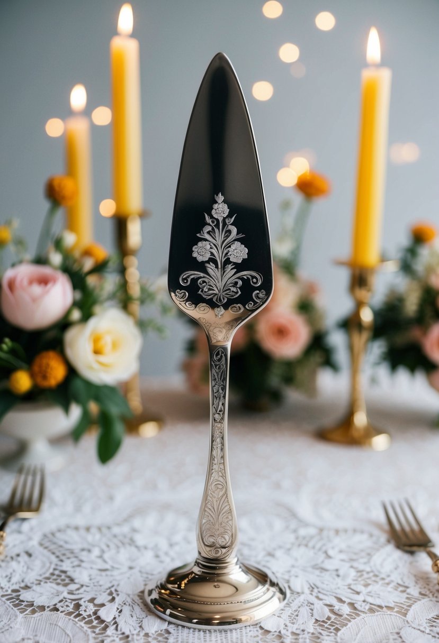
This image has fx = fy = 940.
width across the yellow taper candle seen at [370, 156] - 2.0 cm
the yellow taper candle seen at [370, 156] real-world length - 17.9 cm
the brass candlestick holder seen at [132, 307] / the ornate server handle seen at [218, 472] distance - 28.4 cm
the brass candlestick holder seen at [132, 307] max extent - 17.4 cm
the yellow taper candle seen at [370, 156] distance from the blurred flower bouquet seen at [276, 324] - 14.9 cm
